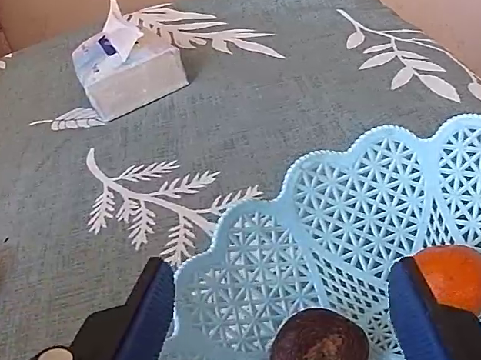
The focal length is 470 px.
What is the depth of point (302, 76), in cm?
40.8
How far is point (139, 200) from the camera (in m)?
0.315
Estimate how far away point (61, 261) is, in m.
0.280
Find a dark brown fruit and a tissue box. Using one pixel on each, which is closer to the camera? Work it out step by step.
Dark brown fruit: pixel (318, 351), depth ≈ 17.3 cm
Tissue box: pixel (151, 70), depth ≈ 41.7 cm
Compare the depths: 17.3 < 41.7
Closer to the camera: dark brown fruit
